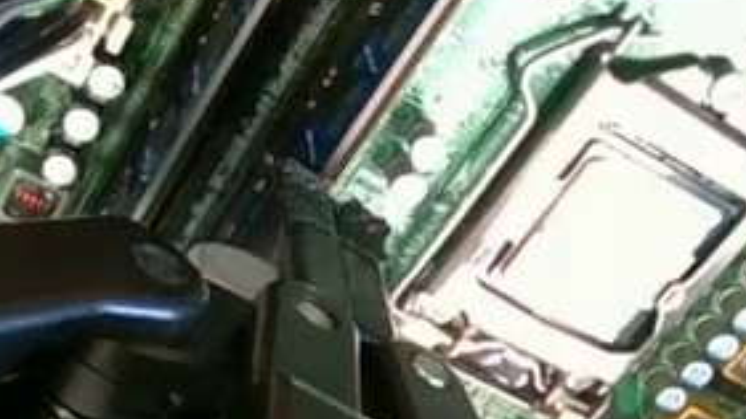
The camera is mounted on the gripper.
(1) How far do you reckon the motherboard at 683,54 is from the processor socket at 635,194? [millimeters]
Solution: 25
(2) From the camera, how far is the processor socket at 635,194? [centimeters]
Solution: 18.7
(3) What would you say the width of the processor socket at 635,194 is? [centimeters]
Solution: 6.5
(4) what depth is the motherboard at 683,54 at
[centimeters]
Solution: 17.7
